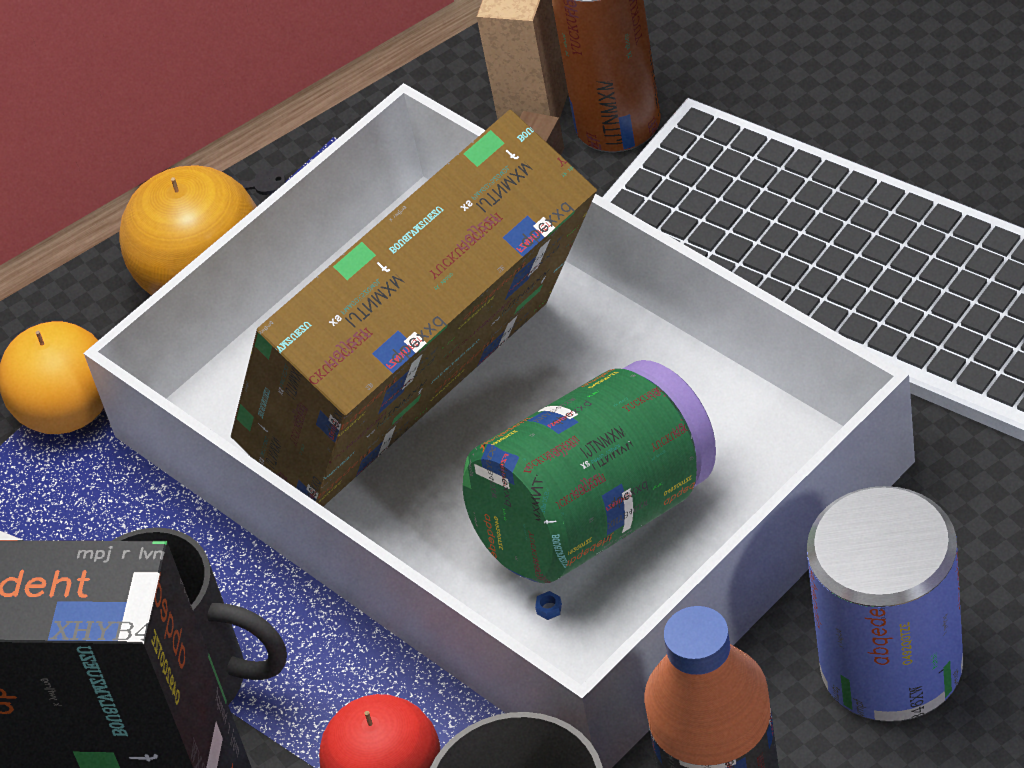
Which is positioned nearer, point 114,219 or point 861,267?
point 861,267

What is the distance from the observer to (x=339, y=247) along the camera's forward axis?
1863 millimetres

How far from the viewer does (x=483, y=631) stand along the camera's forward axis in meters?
1.580

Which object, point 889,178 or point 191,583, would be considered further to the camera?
point 889,178

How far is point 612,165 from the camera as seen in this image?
188.1cm

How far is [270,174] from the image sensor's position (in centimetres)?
191.2

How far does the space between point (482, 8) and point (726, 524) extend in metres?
0.361

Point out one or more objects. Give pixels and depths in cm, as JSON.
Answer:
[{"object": "nut", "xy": [545, 600], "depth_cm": 167.1}, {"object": "key", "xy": [265, 181], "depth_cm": 190.9}]

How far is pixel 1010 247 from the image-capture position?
177.1 cm

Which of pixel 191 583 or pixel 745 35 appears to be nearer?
pixel 191 583

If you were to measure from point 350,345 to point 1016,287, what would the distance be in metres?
0.395

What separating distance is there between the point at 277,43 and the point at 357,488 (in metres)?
1.350

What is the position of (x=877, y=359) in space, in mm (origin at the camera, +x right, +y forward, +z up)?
(195, 1656, 13)

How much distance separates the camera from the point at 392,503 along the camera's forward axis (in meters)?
1.732

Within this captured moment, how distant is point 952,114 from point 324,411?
18.72 inches

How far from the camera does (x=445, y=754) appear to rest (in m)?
1.515

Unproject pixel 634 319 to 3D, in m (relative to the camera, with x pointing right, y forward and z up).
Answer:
(0.071, 1.794, 0.037)

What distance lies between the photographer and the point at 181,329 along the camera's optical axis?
1786 mm
